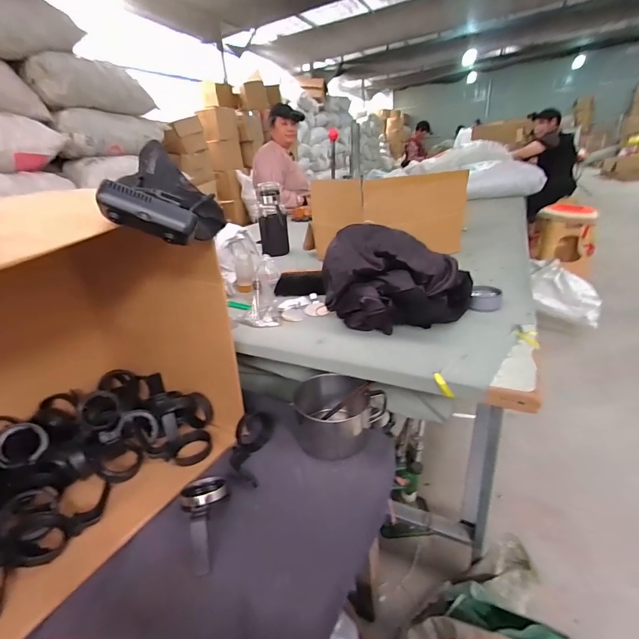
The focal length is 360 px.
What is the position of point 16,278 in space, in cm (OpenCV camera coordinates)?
(-55.3, -7.6, 66.0)

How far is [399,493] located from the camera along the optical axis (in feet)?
3.279

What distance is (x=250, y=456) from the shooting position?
2.074 ft

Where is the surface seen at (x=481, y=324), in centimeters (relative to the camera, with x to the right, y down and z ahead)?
(35.0, 1.2, 78.0)

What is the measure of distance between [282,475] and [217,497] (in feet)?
0.346

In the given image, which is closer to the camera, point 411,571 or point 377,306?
point 377,306

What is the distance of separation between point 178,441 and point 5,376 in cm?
35.7

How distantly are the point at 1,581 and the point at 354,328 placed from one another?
586 millimetres

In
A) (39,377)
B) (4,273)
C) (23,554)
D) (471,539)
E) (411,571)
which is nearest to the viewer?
(23,554)

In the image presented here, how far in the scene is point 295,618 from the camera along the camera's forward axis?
453 millimetres

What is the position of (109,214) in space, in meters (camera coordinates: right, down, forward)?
(-0.231, -0.116, 0.397)

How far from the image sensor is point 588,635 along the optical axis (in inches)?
35.34

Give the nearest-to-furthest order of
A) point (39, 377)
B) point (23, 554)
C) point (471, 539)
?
point (23, 554) → point (39, 377) → point (471, 539)

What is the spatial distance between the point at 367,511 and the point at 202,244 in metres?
0.488

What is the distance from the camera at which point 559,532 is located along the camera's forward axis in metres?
1.029

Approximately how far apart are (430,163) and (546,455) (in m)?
1.802

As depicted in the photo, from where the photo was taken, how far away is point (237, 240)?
81.2 cm

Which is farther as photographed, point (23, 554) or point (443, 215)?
point (443, 215)

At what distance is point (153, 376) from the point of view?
0.760m

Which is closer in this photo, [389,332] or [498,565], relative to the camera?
[389,332]

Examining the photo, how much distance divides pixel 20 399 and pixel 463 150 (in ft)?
8.278

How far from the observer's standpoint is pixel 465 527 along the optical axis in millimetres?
811

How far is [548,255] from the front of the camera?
82.97 inches
